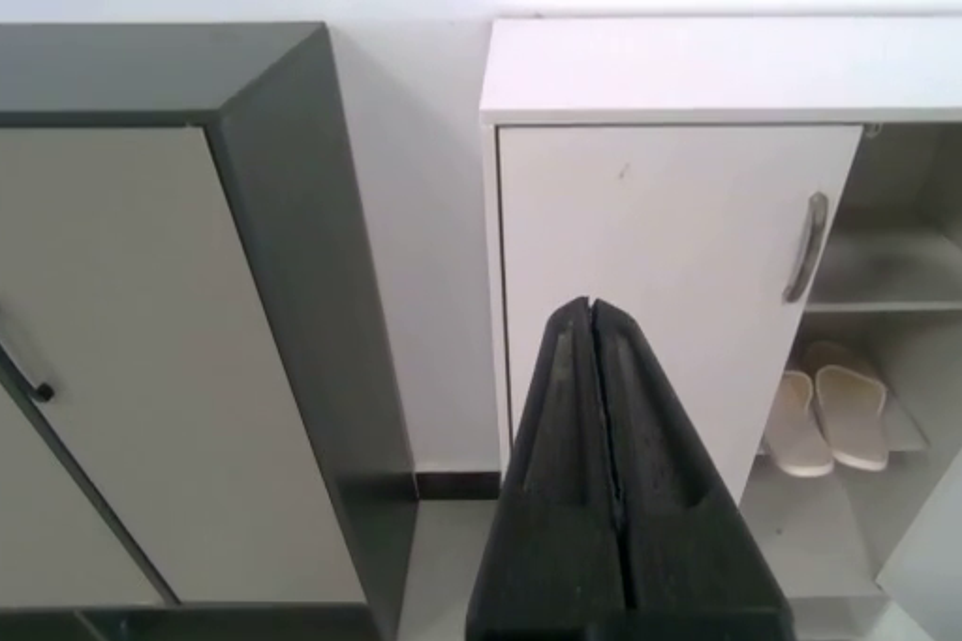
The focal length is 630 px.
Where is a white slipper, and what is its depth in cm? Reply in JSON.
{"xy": [850, 388], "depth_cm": 76.9}
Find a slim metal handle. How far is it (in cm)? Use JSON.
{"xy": [816, 207], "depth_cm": 43.8}
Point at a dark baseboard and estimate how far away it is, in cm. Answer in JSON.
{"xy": [440, 485], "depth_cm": 106.8}
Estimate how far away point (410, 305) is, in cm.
83.2
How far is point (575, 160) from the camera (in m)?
0.41
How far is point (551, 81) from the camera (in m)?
0.44
